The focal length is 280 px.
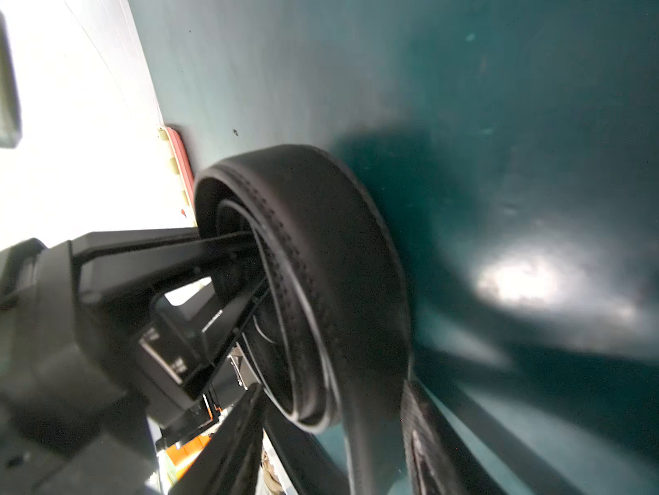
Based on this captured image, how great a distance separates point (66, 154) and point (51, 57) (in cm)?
13.6

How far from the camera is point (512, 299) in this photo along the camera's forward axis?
67 mm

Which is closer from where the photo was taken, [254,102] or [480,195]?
[480,195]

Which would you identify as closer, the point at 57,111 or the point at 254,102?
the point at 254,102

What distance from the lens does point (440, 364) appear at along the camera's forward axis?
94 mm

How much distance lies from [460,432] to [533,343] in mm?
47

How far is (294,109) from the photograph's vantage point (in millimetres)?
121

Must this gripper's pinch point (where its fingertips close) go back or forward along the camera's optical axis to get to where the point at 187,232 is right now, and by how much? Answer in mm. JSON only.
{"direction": "forward", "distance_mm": 26}

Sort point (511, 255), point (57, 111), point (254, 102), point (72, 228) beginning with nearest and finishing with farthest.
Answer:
point (511, 255) < point (254, 102) < point (57, 111) < point (72, 228)

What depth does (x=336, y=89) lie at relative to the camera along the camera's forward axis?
0.313 feet

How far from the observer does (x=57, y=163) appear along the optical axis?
46.4 cm

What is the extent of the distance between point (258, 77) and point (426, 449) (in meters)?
0.160

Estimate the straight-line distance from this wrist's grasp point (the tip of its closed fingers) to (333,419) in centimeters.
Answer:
0.6

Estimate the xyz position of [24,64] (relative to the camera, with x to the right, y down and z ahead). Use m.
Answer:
(-0.451, -0.252, 0.395)

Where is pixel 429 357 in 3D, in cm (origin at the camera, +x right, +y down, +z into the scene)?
(3.4, 3.5, 9.7)

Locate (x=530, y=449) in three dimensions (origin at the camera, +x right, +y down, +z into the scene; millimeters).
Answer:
(53, 50, 75)

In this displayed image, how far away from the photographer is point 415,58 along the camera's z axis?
69 mm

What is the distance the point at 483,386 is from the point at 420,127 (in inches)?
2.80

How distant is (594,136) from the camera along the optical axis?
0.157ft

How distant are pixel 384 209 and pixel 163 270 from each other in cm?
7.9

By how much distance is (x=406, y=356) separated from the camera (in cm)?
9.3

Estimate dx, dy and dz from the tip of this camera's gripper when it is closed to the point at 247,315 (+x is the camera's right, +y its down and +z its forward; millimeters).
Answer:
(-38, -19, 34)

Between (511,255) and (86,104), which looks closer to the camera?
(511,255)

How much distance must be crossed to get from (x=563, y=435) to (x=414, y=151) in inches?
2.93

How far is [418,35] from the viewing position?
0.067m

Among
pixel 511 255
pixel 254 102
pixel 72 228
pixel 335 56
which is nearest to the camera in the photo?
pixel 511 255

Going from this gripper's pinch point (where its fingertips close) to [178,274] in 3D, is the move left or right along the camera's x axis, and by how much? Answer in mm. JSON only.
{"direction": "left", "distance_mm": 55}
